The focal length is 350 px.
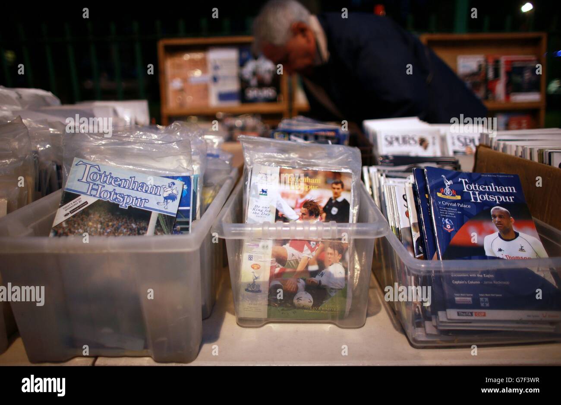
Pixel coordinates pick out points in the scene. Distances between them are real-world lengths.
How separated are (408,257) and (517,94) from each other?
12.1ft

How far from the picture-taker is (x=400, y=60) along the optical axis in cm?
200

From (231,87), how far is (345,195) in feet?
9.43

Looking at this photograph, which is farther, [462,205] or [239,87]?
[239,87]

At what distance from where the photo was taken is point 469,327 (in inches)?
27.6

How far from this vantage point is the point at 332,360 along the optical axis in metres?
0.69

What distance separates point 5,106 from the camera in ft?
3.31

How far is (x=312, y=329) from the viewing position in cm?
78

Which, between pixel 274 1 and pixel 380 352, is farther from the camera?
pixel 274 1

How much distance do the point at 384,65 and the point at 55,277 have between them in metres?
1.90

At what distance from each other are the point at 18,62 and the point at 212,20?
80.9 inches

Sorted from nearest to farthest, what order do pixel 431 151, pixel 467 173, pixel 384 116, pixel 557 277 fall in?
pixel 557 277 → pixel 467 173 → pixel 431 151 → pixel 384 116

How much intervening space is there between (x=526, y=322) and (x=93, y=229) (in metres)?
0.89

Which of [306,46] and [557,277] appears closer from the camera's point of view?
[557,277]

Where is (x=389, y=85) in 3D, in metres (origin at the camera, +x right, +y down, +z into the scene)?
(0.60, -0.65, 1.96)

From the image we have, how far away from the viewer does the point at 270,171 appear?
87 cm

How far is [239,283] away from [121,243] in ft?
0.87

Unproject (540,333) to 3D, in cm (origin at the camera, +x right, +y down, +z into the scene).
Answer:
(53, 27, 72)

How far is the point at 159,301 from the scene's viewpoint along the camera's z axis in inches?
25.5

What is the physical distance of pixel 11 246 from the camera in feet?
2.01

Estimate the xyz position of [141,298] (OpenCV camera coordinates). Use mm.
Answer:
(-257, 176, 650)

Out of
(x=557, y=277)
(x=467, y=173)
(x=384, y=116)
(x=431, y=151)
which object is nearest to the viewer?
(x=557, y=277)
